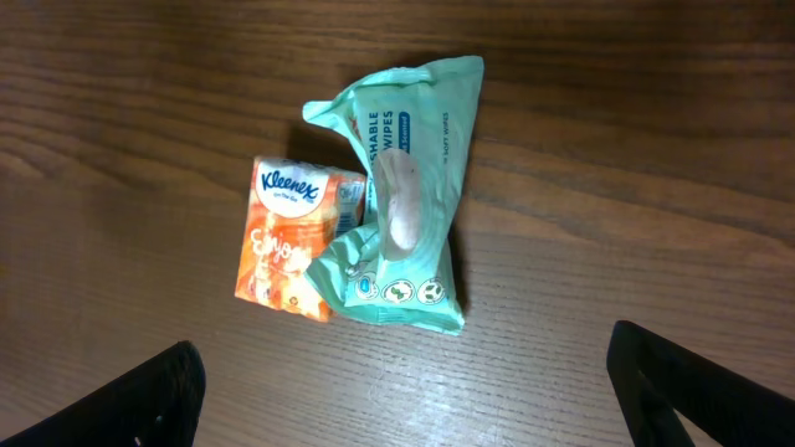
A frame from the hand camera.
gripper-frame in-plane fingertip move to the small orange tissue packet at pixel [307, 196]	40 mm left; 5 mm up
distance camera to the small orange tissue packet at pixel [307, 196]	184 mm
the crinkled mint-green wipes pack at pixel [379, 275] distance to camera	162 mm
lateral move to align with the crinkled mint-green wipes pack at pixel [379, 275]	6 mm left
